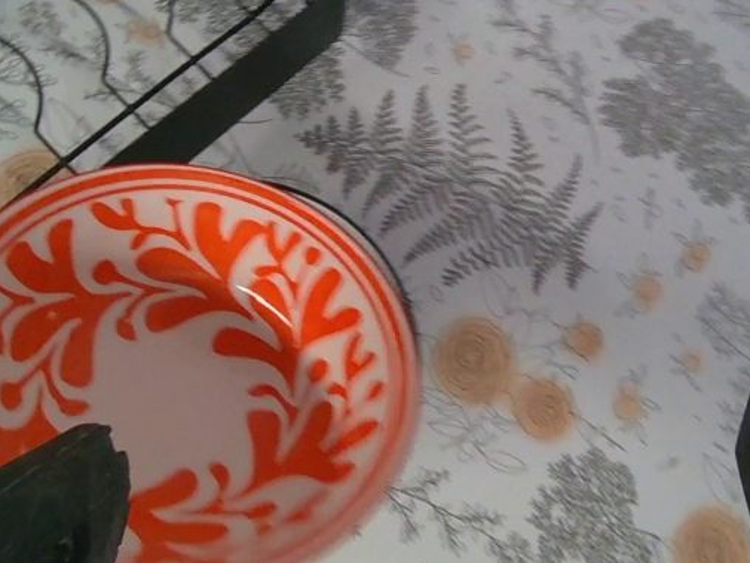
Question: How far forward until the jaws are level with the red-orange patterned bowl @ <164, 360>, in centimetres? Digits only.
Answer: 8.5

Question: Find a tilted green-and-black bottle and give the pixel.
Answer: Can't see any tilted green-and-black bottle.

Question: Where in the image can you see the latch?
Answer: Not in view.

